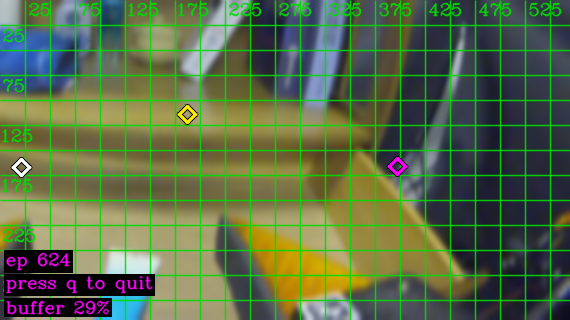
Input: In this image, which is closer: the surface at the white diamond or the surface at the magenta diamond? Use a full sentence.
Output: Weighing the surface at the white diamond against the surface at the magenta diamond for camera distance, the nearer is the surface at the white diamond.
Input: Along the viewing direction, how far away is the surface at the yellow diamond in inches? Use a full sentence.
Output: The surface at the yellow diamond appears at a camera distance of 14.6 inches.
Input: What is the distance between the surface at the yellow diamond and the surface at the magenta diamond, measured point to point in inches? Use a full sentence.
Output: The distance from the surface at the yellow diamond to the surface at the magenta diamond is 36.2 inches.
